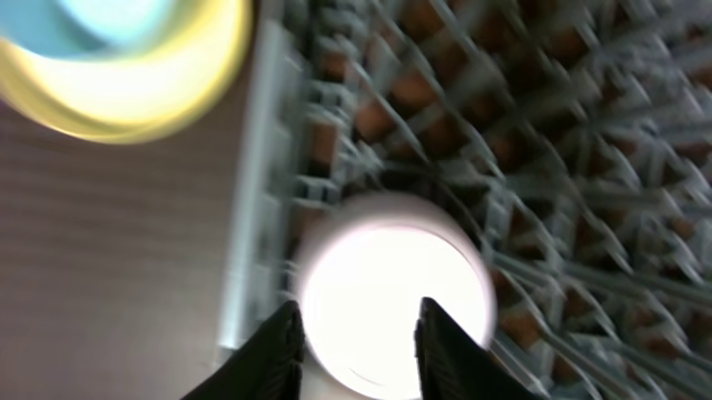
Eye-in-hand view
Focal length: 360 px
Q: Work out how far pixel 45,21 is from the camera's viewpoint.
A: 9.5 inches from the camera.
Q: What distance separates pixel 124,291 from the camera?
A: It's roughly 10.7 inches from the lens.
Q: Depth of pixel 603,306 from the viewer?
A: 10.4 inches, roughly.
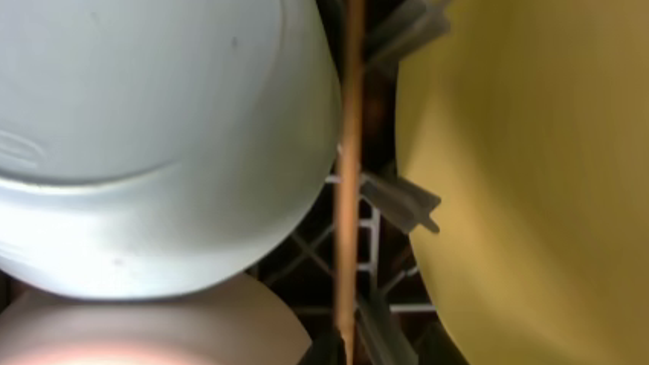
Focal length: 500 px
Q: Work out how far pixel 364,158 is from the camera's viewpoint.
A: 8.0 inches from the camera.
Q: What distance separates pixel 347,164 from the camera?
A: It's roughly 7.8 inches from the lens.
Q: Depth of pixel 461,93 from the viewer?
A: 7.5 inches, roughly.
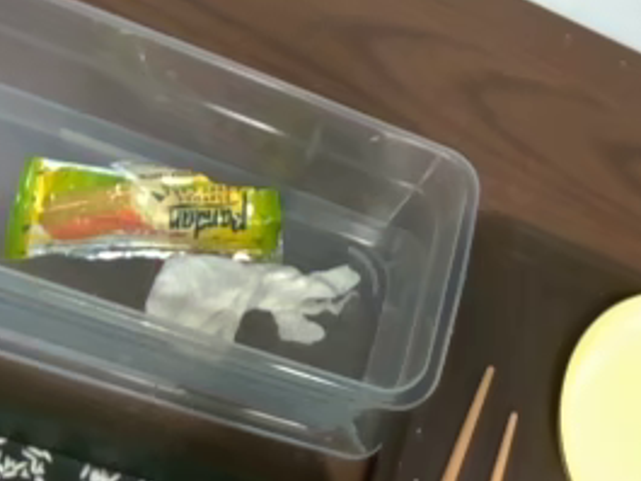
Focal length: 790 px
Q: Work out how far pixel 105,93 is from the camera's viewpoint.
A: 16.4 inches from the camera.
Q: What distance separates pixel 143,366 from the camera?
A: It's roughly 15.1 inches from the lens.
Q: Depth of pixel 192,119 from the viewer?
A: 16.3 inches, roughly.
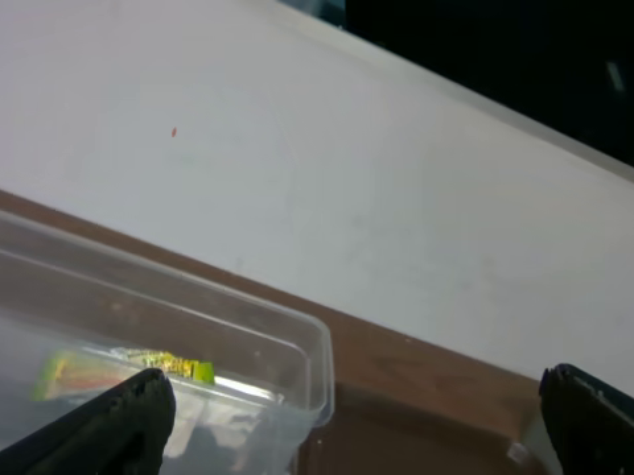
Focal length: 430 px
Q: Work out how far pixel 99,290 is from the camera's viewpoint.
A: 15.7 inches from the camera.
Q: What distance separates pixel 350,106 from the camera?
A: It's roughly 22.6 inches from the lens.
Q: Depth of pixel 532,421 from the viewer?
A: 22.6 inches, roughly.
